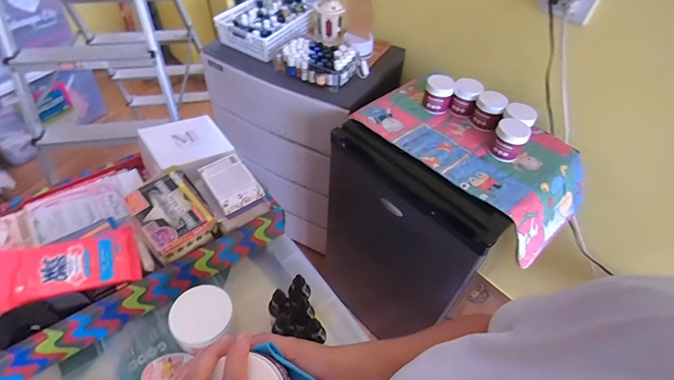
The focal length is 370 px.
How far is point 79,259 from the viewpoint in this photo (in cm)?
56.6

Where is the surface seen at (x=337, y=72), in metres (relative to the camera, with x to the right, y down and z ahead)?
(0.001, -0.325, 1.019)

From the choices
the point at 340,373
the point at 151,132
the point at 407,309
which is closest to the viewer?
the point at 340,373

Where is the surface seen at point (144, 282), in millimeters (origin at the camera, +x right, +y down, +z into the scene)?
(-300, 144, 573)

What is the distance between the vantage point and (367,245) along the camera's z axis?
1.438m

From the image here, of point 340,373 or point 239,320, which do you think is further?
point 239,320

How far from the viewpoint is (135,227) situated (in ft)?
2.001

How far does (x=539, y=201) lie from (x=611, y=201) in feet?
0.973

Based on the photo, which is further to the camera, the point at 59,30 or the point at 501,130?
the point at 59,30

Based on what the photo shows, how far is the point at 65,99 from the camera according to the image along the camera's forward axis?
1978mm

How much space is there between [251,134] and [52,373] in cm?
88.8

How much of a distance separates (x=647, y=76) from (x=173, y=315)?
1.127m

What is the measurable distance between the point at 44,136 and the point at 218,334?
1.035 meters

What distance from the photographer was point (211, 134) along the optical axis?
738 millimetres

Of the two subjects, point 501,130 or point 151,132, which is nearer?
point 151,132

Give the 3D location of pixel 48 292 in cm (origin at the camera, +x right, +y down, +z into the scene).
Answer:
(-41.8, 14.9, 53.3)

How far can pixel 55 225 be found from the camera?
0.641m

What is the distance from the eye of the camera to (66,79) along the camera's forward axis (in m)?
1.962

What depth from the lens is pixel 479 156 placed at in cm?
89.1

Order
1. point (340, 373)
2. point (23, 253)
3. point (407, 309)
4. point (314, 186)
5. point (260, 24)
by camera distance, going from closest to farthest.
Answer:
point (340, 373)
point (23, 253)
point (260, 24)
point (314, 186)
point (407, 309)

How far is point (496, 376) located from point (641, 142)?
124.3 cm

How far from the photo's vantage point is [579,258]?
119.4 centimetres

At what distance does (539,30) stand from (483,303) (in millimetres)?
1056
